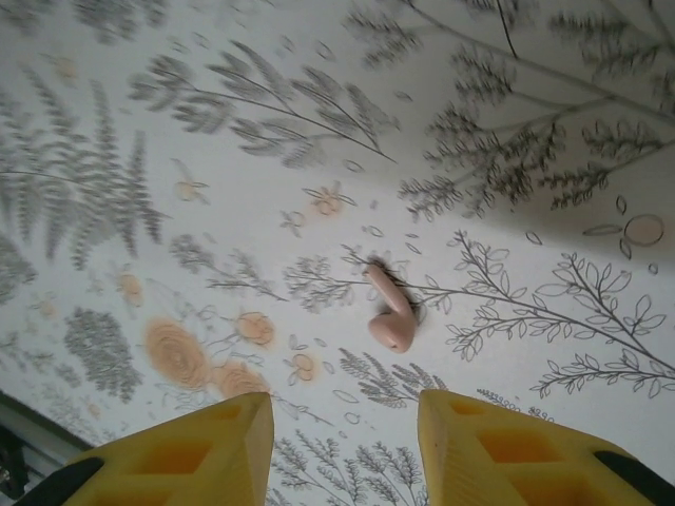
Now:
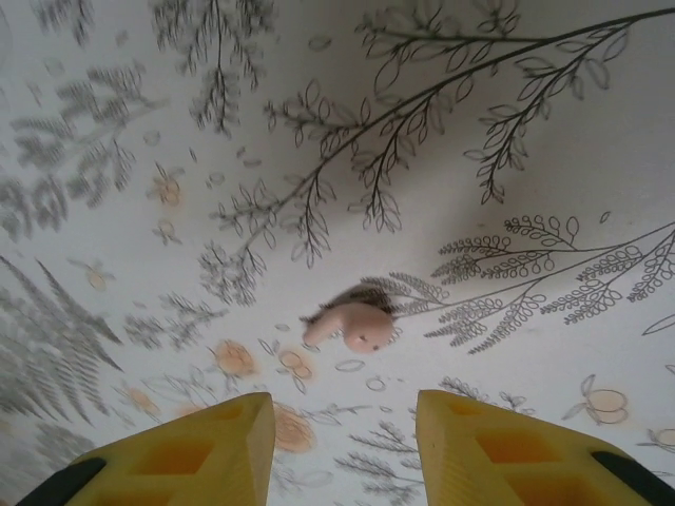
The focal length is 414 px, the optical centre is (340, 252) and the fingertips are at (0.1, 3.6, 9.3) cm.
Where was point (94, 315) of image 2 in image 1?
[154, 208]
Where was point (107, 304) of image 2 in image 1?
[177, 212]
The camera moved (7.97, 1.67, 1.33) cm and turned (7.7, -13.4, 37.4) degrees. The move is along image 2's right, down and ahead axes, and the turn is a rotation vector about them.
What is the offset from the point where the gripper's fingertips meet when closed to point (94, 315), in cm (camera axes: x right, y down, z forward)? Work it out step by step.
Same point in image 1: (154, 208)
Lens distortion: small
Without the rotation = (154, 208) rotated by (-7.7, 13.4, -37.4) degrees = (281, 347)
Shift in x = 281 - 94 = 187 px
Pixels from centre = 281 - 340 = -59 px
Depth = (focal length * move right - pixels from centre * move ahead) / shift = (414 * 7.97 - (-59) * 1.33) / 187 = (3299.58 - (-78.47)) / 187 = 3378.05 / 187 = 18.1 cm
Right of the camera ≈ -10.9 cm
Down from the camera ≈ 2.8 cm
Offset = (right, down, depth) - fingertips = (-10.9, 2.8, 18.1) - (0.1, 3.6, 9.3) = (-11.0, -0.8, 8.8) cm
Would closing now pinch that exact spot? no
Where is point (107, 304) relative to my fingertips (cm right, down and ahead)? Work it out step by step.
Same point in image 1: (177, 212)
Lens distortion: small
Without the rotation = (177, 212) rotated by (-7.7, 13.4, -37.4) degrees = (300, 337)
Shift in x = 300 - 107 = 193 px
Pixels from centre = 300 - 340 = -40 px
Depth = (focal length * move right - pixels from centre * move ahead) / shift = (414 * 7.97 - (-40) * 1.33) / 193 = (3299.58 - (-53.2)) / 193 = 3352.78 / 193 = 17.4 cm
Right of the camera = (x - centre x) * depth / focal length = (107 - 340) * 17.4 / 414 = -9.8 cm
Down from the camera = (y - centre y) * depth / focal length = (304 - 252) * 17.4 / 414 = 2.2 cm
Offset = (right, down, depth) - fingertips = (-9.8, 2.2, 17.4) - (0.1, 3.6, 9.3) = (-9.9, -1.4, 8.1) cm
Would closing now pinch that exact spot? no
